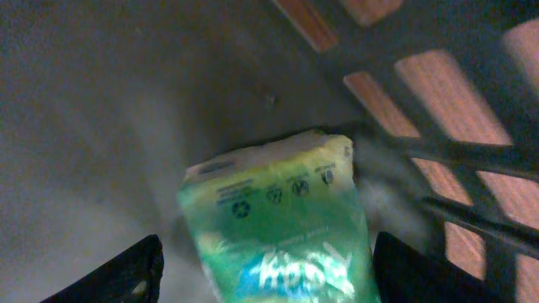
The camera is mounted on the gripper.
### How far is the green packet @ 272,209 from the end of the gripper fingers?
approx. 32 mm

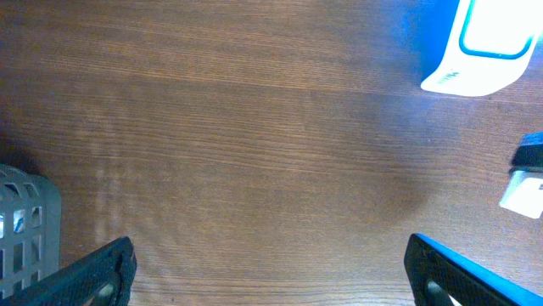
### How far is the grey basket @ 29,194 from the end of the gripper fingers?
approx. 323 mm

